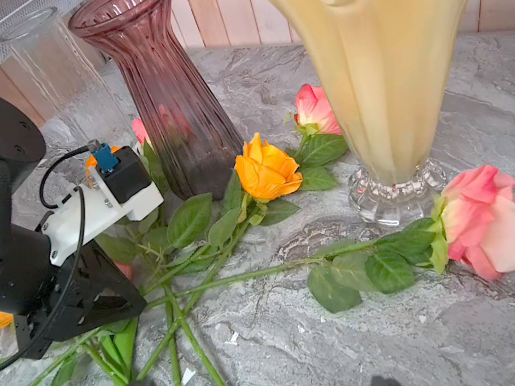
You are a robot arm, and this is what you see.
Query: To be placed on the orange rose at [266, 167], does the purple vase have to go down or up in the frame?
Result: down
Query: Which way along the image's horizontal axis does the purple vase need to go to meet the orange rose? Reply with left or right.
Result: right
Query: In terms of width, is the orange rose smaller than 3.8 inches?
Result: yes
